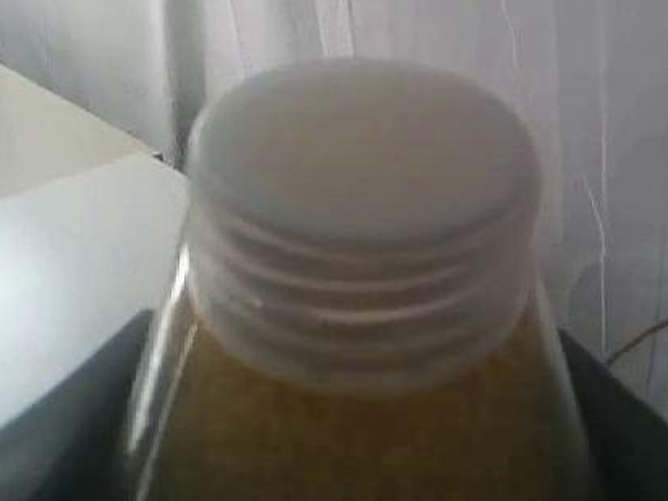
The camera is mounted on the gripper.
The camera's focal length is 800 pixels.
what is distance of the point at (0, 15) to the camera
~79 inches
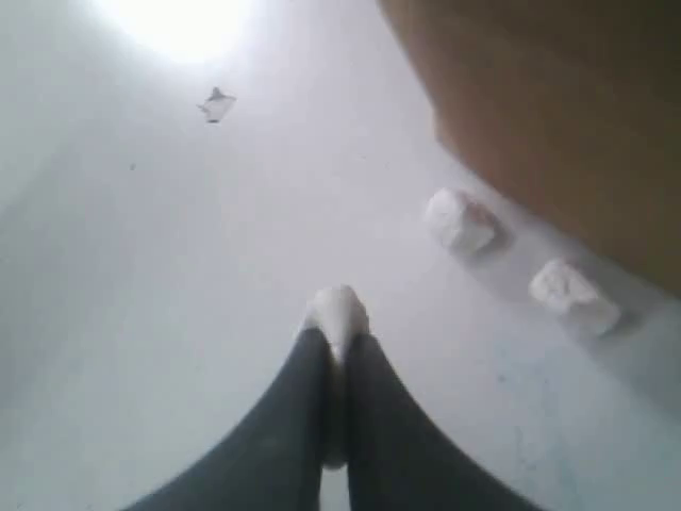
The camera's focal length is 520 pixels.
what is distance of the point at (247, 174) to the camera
~11 inches
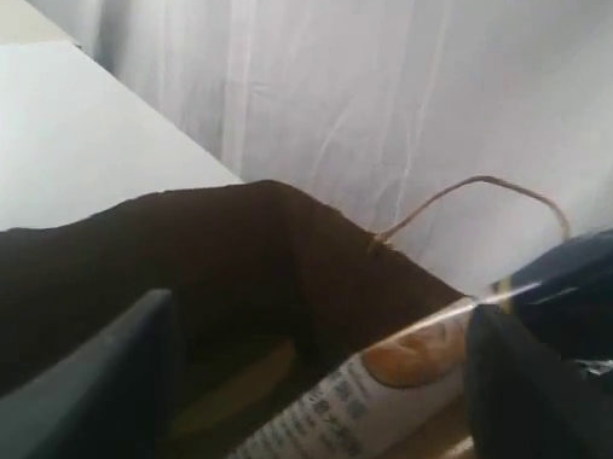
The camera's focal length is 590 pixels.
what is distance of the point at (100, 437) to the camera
~3 inches
